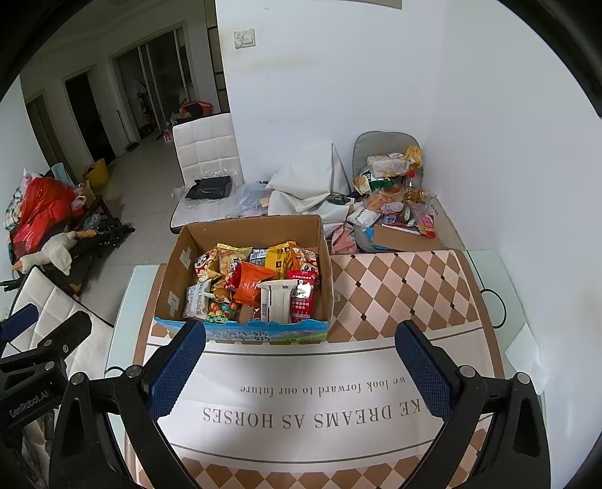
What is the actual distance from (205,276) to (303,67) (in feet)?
2.94

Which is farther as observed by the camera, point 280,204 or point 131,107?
point 131,107

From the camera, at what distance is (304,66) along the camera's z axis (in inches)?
28.71

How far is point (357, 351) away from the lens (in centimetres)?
42.2

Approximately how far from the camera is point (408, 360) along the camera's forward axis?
0.299 feet

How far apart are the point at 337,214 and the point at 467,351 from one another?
0.79 m

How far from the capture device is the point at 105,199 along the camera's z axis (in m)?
2.12

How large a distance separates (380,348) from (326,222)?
2.391ft

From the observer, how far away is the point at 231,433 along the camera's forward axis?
32.3cm

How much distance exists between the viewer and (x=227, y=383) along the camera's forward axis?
386 mm

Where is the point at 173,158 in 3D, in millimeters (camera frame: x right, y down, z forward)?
(-1641, -1254, 2507)

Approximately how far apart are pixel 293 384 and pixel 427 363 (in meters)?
0.37

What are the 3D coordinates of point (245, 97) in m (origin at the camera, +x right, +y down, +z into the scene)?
(-0.243, -0.703, 0.838)

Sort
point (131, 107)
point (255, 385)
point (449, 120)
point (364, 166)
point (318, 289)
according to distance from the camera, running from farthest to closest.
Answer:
point (131, 107), point (364, 166), point (449, 120), point (318, 289), point (255, 385)

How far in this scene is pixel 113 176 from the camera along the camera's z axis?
2485 mm

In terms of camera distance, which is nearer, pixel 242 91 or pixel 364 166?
pixel 242 91

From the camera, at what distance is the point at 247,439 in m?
0.32

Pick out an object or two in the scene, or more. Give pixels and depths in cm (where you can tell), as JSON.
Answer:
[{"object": "diamond-patterned cloth", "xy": [395, 286], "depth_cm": 50.7}, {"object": "white carton", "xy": [277, 305], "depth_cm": 40.9}, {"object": "bare glass strip", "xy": [500, 286]}, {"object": "orange packet", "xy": [252, 284], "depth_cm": 43.8}]
